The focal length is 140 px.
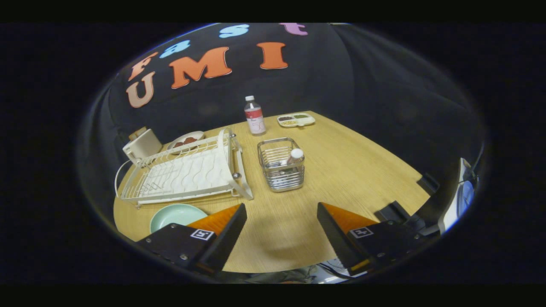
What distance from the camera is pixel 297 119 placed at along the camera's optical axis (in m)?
0.600

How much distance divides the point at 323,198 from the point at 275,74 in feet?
2.166

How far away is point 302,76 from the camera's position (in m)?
0.643

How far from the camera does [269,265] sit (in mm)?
166

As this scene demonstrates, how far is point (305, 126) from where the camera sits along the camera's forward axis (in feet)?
1.888

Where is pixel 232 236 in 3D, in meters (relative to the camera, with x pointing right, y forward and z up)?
(-0.033, 0.099, -0.064)

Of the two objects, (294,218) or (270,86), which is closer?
(294,218)

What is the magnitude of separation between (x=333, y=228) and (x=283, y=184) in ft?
0.654

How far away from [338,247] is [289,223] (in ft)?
0.567

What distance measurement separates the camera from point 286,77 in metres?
0.630

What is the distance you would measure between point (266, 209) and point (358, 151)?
35.4cm

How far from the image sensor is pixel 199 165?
0.401 m

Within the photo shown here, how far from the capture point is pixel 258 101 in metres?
0.684

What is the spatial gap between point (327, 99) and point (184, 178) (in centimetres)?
88.7

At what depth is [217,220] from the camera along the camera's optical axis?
0.349ft

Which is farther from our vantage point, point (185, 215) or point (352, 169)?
point (352, 169)

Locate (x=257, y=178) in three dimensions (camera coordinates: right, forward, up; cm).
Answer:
(-3.2, 34.4, -4.2)

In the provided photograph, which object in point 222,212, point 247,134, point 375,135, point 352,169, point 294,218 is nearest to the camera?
point 222,212

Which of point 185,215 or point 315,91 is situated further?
point 315,91

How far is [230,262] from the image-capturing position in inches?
6.56

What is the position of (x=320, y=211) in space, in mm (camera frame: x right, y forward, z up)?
(55, 135, -54)

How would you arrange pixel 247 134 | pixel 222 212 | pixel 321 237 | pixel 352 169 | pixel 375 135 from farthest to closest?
pixel 375 135 → pixel 247 134 → pixel 352 169 → pixel 321 237 → pixel 222 212

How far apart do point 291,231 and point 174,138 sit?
31.72 inches
